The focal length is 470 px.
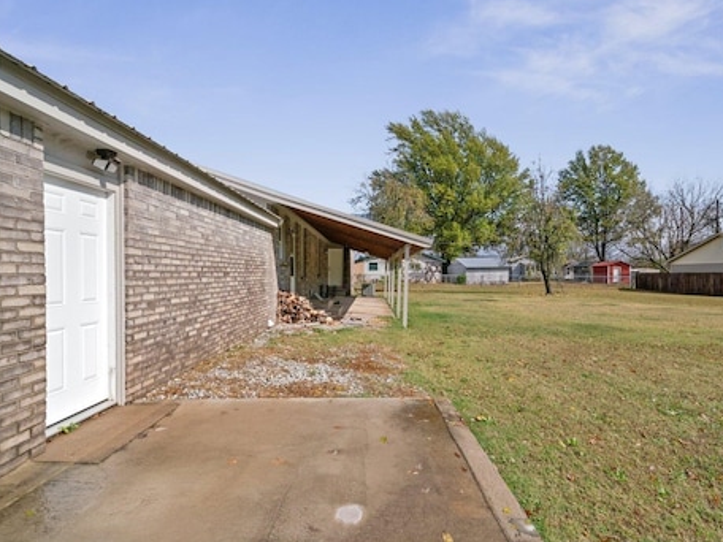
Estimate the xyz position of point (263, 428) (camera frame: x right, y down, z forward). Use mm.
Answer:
(-896, 1466, 4314)

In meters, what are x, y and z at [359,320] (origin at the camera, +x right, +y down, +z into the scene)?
(-0.05, 1.50, 13.77)

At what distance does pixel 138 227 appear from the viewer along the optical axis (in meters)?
5.27

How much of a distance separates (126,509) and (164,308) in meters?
3.28

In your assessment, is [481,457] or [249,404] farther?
[249,404]

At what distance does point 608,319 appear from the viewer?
16199 mm

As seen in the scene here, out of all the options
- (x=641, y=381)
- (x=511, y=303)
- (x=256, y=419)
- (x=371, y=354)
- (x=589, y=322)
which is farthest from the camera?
(x=511, y=303)

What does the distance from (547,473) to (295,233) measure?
13.2 metres

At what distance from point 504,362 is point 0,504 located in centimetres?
707

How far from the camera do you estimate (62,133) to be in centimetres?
407

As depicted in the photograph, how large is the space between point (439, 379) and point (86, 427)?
4298mm

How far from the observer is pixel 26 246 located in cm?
350

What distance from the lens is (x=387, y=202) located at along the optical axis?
37392 mm

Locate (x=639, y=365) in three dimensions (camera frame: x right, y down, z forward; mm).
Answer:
(4845, 1649, 7896)

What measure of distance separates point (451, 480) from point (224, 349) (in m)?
5.64

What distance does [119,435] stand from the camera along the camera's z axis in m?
4.08

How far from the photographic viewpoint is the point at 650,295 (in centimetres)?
3423

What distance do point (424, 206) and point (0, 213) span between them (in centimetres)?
3805

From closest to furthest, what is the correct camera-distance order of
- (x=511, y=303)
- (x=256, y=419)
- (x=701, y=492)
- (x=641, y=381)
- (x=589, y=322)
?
(x=701, y=492)
(x=256, y=419)
(x=641, y=381)
(x=589, y=322)
(x=511, y=303)

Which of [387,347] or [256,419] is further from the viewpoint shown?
[387,347]

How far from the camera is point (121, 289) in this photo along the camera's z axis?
16.1 feet

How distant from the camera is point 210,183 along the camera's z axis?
22.8 ft

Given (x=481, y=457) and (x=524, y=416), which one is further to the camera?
(x=524, y=416)
